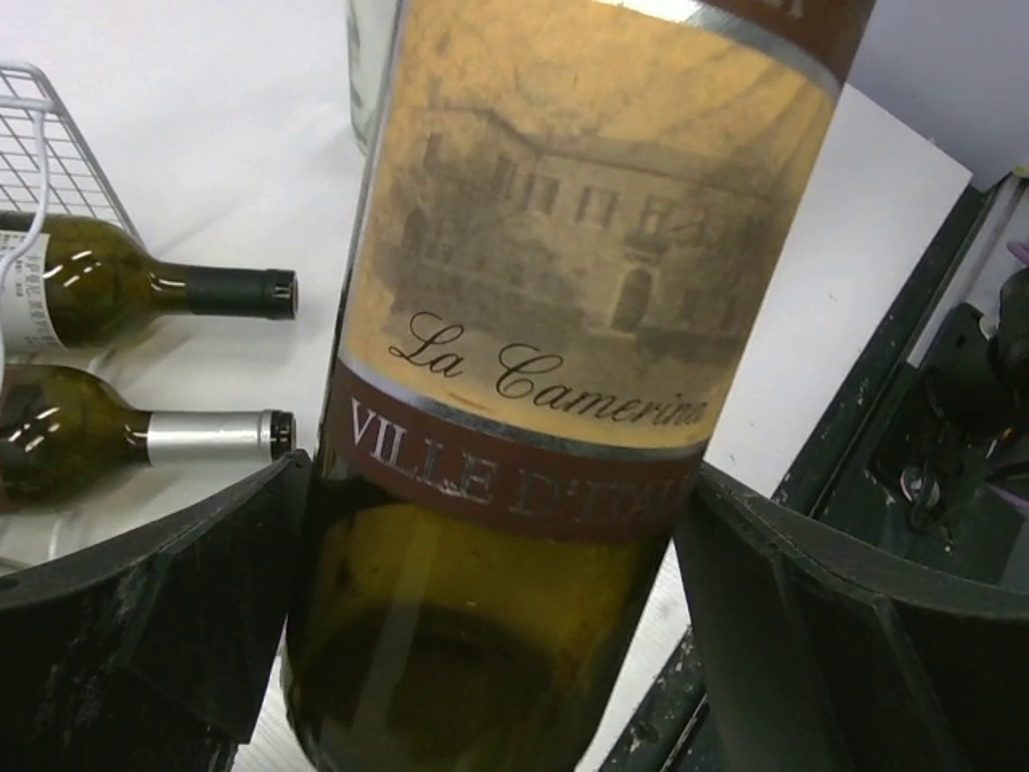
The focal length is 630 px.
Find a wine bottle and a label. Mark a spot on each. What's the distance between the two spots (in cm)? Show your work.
Wine bottle: at (69, 433), depth ≈ 29.3 cm
Label: at (581, 208), depth ≈ 8.0 cm
Gap across the image ≈ 22.3 cm
Depth gap = 29.3 - 8.0 = 21.3 cm
Distance = √(gap across the image² + depth gap²) = √(22.3² + 21.3²) = 30.8 cm
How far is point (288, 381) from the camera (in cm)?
39.3
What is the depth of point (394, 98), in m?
0.089
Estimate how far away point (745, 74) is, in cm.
7.9
